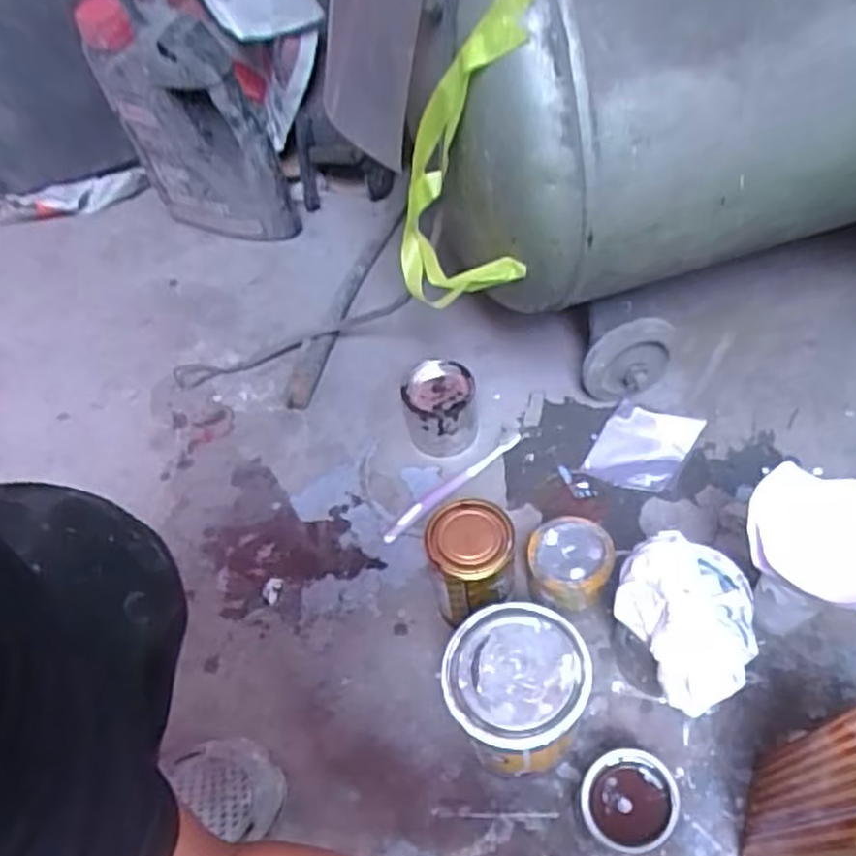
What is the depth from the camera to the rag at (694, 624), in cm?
56.2
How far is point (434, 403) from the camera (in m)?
0.73
